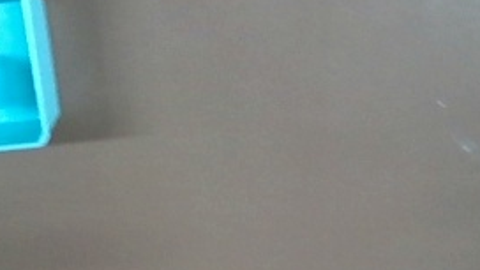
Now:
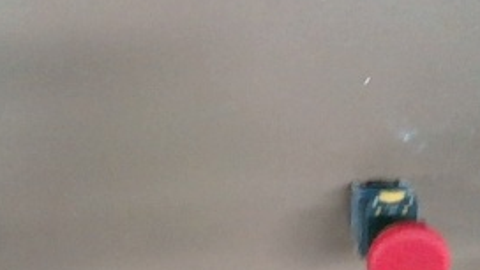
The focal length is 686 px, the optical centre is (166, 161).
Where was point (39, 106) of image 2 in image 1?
[191, 104]
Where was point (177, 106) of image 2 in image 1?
[296, 112]
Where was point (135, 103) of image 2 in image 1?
[264, 107]
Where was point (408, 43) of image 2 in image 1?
[473, 78]
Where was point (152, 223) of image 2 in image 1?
[266, 202]
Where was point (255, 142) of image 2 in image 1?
[352, 144]
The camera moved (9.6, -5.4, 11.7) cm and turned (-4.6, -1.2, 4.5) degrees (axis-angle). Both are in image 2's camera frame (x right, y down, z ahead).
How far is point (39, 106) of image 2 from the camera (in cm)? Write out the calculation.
Same point in image 1: (191, 104)
Lens distortion: small
Without the rotation = (191, 104) rotated by (4.6, 1.2, -4.5) degrees = (199, 46)
Disparity in x = 199 - 39 = 160 px
Pixels from centre = 199 - 166 = 33 px
Depth = (focal length × move right - pixels from centre × move ahead) / disparity = (686 × 9.6 - 33 × 11.7) / 160 = (6585.6 - 386.1) / 160 = 6199.5 / 160 = 38.7 cm
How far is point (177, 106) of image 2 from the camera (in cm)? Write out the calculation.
Same point in image 1: (296, 112)
Lens distortion: small
Without the rotation = (296, 112) rotated by (4.6, 1.2, -4.5) degrees = (306, 45)
Disparity in x = 306 - 177 = 129 px
Pixels from centre = 306 - 166 = 140 px
Depth = (focal length × move right - pixels from centre × move ahead) / disparity = (686 × 9.6 - 140 × 11.7) / 129 = (6585.6 - 1638) / 129 = 4947.6 / 129 = 38.4 cm
